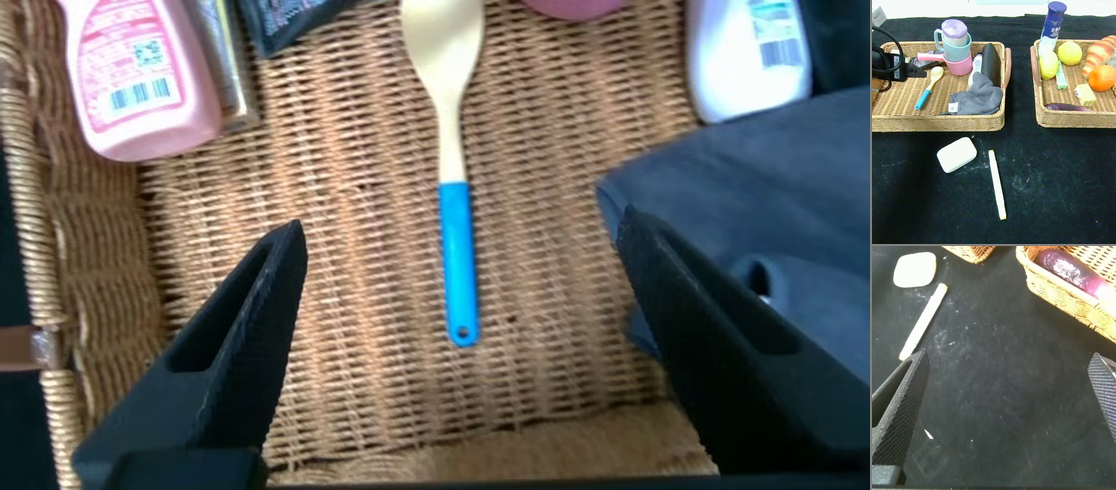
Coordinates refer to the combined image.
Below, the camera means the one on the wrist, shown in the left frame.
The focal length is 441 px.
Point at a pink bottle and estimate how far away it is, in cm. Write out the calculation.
Position in the image: (137, 75)
Opposite edges: (73, 86), (204, 59)
Span in the image = sqrt((204 - 73)^2 + (86 - 59)^2) = 134 px
True span ≈ 5.2 cm
Distance = focal length * true span / span in the image = 441 * 5.2 / 134 = 17.1 cm
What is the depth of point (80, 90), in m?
0.176
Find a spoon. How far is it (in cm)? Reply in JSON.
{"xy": [454, 204], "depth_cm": 21.2}
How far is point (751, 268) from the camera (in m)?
0.183
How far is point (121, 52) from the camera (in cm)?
17.4
